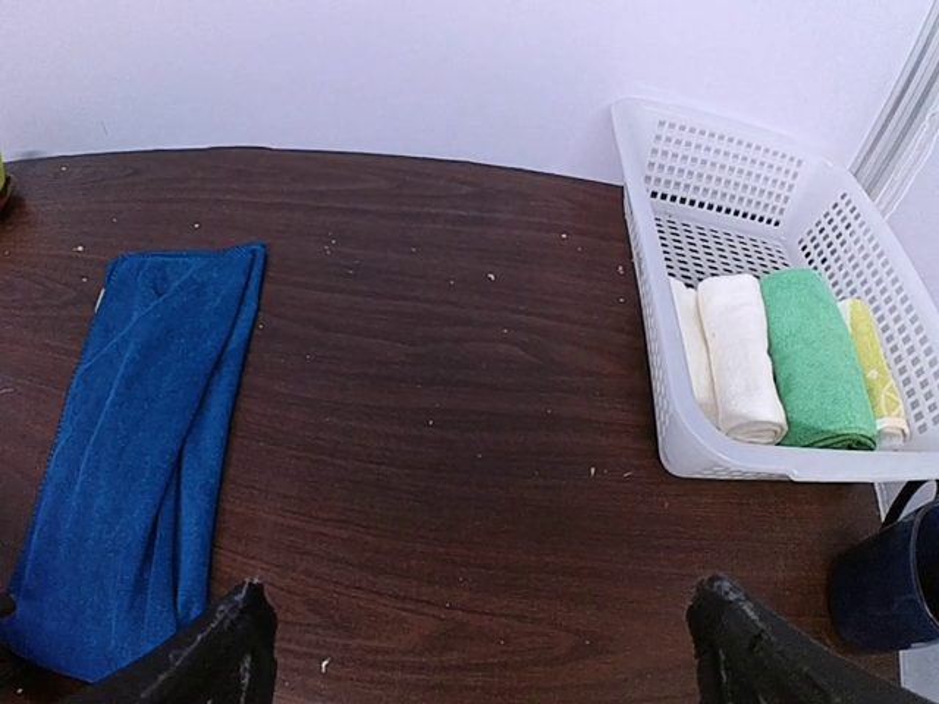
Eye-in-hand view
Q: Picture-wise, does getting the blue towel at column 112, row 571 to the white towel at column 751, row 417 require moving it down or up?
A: up
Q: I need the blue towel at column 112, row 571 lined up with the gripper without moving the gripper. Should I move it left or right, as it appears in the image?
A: right
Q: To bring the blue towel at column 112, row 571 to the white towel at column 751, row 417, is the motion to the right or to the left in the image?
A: right
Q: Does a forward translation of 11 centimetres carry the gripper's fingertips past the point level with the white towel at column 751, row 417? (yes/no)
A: no
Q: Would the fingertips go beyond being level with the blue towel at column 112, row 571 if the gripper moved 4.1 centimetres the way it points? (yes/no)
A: no
